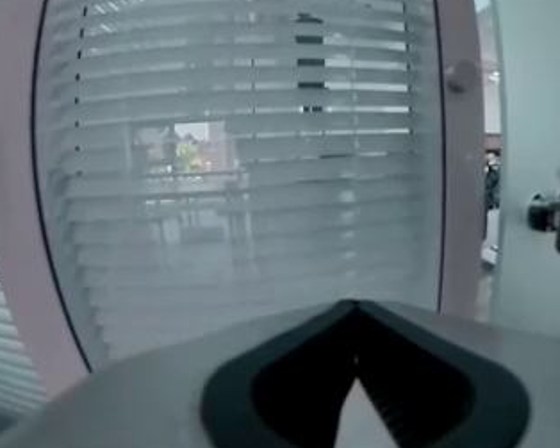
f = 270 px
**how far the spot at pixel <348, 25> from the spot at pixel <323, 174>
I need it in cm. Format: JSON**
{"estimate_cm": 13.4}

**Tell me: the spot at pixel <421, 268> or the spot at pixel <154, 113>, which is nearer the camera? Format: JSON**
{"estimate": "spot at pixel <154, 113>"}

**Checking: how far is the spot at pixel <348, 25> from my camera right now? I need it in cm. Format: JSON**
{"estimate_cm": 18.6}

**Estimate the true distance between the spot at pixel <154, 113> and the spot at pixel <421, 268>. I need it in cm. Format: JSON**
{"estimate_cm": 28.3}

